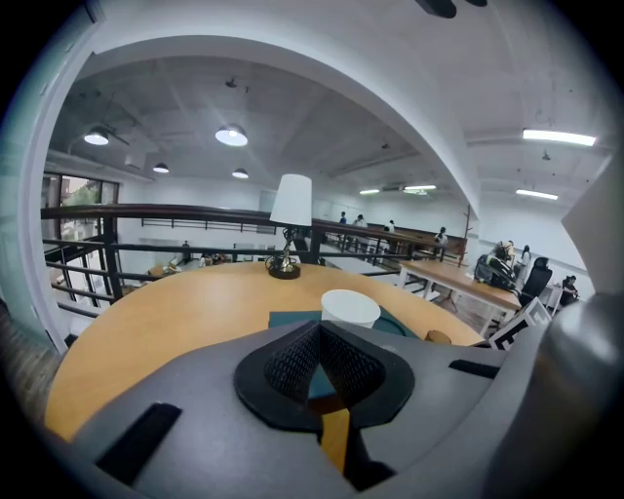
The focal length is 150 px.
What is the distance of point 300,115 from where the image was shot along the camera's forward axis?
273.6 cm

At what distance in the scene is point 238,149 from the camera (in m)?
4.001

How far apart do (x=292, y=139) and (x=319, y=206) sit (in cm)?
282.6

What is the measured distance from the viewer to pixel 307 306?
38.3 cm

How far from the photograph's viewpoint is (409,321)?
14.07 inches

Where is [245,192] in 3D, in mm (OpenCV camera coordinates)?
(-2607, -2086, 4977)

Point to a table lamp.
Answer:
(289,223)

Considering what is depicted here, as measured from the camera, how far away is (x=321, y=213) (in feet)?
20.253

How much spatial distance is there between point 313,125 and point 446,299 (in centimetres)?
477.2

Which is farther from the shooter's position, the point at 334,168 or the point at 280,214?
the point at 334,168

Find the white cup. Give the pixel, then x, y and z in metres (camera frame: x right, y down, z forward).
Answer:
[348, 308], at (0.038, 0.070, 0.164)

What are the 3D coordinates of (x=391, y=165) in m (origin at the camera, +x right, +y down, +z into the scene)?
(2.398, -2.663, 4.043)

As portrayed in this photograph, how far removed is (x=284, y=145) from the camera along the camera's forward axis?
4128 millimetres

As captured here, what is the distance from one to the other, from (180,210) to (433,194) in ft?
22.075

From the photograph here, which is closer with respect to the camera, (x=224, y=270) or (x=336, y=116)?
(x=224, y=270)

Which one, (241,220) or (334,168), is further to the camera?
(334,168)

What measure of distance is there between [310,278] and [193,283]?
1.344ft

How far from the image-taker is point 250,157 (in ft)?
14.163

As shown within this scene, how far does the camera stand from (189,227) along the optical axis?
14.074 feet
